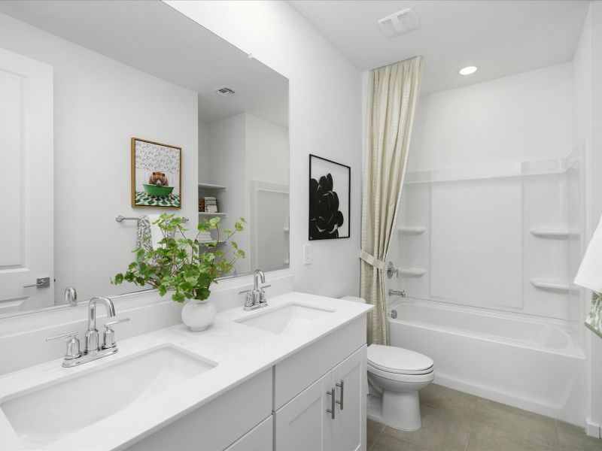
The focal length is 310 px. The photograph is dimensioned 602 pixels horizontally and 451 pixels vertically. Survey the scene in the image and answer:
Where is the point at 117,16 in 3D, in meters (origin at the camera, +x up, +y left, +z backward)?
(0.73, 0.64, -1.07)

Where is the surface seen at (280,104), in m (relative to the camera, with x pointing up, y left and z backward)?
(0.69, 0.12, -1.76)

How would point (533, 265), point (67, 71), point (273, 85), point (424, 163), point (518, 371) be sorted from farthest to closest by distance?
point (424, 163) → point (533, 265) → point (518, 371) → point (273, 85) → point (67, 71)

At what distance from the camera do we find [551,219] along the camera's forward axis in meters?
2.53

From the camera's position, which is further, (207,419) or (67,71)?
(67,71)

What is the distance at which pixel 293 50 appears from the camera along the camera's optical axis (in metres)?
1.88

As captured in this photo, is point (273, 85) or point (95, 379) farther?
point (273, 85)

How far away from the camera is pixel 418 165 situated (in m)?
3.12

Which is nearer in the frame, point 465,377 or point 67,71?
point 67,71

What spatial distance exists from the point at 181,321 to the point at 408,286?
2.49 m

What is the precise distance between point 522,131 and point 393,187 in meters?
1.31

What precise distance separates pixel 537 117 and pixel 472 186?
72cm

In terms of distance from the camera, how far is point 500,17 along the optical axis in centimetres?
193

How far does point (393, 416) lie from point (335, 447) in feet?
2.58

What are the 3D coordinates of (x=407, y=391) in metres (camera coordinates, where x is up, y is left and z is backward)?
(-1.03, -0.66, -1.90)

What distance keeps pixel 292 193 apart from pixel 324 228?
16.3 inches

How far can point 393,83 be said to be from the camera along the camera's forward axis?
2.48m

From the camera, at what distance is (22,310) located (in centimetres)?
87

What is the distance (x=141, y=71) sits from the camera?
1.12 meters

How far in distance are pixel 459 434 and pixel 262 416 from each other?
1576mm

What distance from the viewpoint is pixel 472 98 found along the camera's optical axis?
2.85m

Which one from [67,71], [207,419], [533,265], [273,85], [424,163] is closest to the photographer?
[207,419]

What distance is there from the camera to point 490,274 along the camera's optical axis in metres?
2.75
